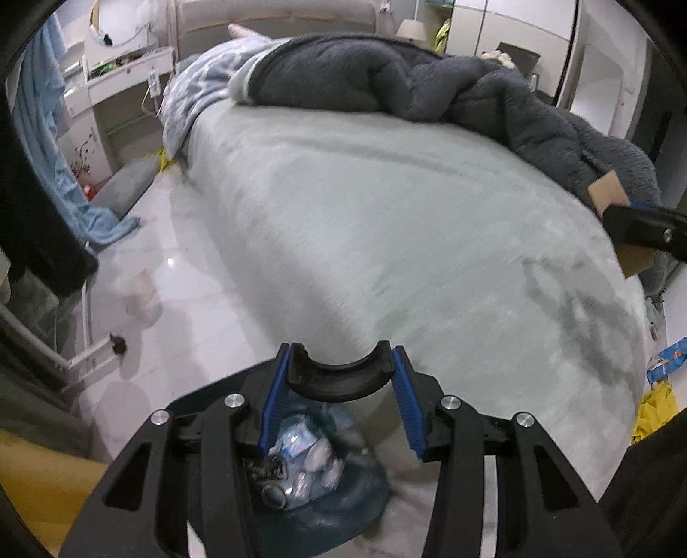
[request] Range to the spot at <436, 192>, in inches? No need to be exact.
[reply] Depth: 9 inches.
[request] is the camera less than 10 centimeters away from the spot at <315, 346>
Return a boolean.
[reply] false
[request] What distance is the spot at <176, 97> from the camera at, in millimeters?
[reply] I'd say 498 millimeters.
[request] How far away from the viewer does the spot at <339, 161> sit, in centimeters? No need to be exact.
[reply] 26 centimeters or so.
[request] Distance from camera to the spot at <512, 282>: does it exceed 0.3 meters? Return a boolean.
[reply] false
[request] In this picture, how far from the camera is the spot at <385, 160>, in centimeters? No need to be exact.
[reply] Looks like 26 centimeters.
